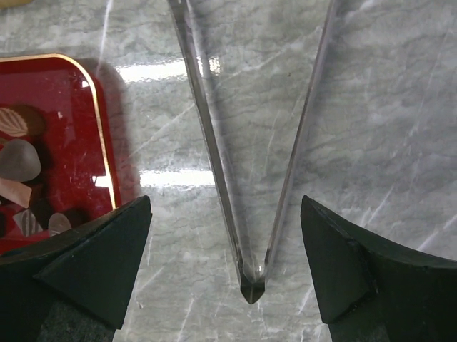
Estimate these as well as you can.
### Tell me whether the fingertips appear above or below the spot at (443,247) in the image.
above

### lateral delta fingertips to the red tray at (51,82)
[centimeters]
left by 13.9 centimeters

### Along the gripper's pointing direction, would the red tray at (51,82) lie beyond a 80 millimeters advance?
yes

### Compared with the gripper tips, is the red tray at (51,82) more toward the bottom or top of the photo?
top

